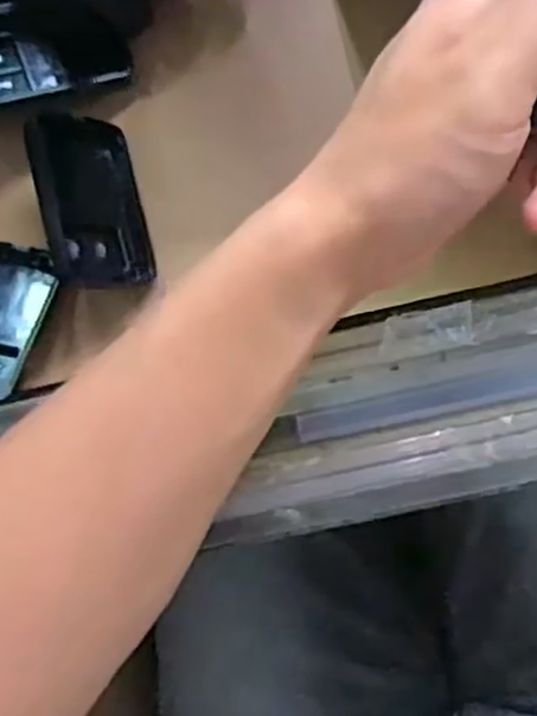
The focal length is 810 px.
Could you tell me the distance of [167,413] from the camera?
0.229 metres

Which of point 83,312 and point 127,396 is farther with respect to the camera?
point 83,312

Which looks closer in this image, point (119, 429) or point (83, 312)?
point (119, 429)

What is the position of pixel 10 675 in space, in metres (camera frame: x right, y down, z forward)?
(-0.074, 0.092, 0.250)

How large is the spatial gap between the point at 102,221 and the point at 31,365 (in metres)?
0.064

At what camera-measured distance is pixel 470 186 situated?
0.709 ft

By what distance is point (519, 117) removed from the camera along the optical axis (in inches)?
8.30

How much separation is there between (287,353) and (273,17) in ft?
0.578

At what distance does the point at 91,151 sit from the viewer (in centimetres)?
33.8

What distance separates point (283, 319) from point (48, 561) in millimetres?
94

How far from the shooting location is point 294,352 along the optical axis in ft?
0.810

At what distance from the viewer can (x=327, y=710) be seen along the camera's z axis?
458mm

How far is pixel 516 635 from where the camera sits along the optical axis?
0.459 m

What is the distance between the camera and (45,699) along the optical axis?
25.9cm

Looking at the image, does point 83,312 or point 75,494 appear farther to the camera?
point 83,312

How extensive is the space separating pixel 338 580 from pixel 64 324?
0.780ft

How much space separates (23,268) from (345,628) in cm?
27.4

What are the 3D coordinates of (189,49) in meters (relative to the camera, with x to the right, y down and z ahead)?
(-0.033, -0.134, 0.350)

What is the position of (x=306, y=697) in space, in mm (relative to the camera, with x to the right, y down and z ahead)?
(23, 188, 458)

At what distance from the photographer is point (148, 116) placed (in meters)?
0.349

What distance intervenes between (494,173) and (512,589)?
323 mm
